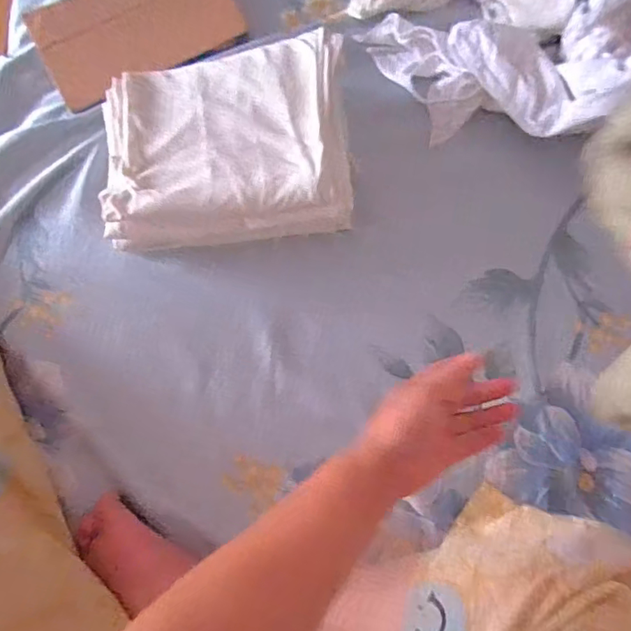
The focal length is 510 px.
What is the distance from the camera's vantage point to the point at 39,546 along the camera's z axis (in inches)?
16.46

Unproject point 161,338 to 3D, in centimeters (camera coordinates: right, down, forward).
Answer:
(-17.1, 2.5, 56.3)

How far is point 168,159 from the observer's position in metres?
0.546

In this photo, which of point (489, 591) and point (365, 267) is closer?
point (489, 591)

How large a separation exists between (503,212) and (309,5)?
37.4cm

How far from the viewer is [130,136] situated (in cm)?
55.5

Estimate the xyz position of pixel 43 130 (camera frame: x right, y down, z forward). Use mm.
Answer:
(-340, -231, 627)

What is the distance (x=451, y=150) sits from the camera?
0.620 metres

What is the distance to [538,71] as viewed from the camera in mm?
590

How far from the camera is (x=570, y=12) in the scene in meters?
0.575

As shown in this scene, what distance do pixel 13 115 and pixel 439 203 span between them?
549 millimetres

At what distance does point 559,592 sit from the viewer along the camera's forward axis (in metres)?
0.382

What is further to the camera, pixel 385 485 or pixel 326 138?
pixel 326 138

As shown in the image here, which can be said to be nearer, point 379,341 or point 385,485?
point 385,485

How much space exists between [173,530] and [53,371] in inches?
8.42

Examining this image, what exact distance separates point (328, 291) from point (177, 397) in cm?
20.2

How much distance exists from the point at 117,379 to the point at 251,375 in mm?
144

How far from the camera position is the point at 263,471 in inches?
20.36

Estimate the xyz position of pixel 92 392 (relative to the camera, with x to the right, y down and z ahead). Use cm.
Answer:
(-23.8, 8.2, 53.9)

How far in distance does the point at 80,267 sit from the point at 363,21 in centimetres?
46.5

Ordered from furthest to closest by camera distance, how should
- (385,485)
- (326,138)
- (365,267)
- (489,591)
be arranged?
1. (365,267)
2. (326,138)
3. (489,591)
4. (385,485)

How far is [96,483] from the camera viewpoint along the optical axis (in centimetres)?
49.7

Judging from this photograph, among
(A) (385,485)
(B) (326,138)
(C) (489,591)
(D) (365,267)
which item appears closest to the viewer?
(A) (385,485)
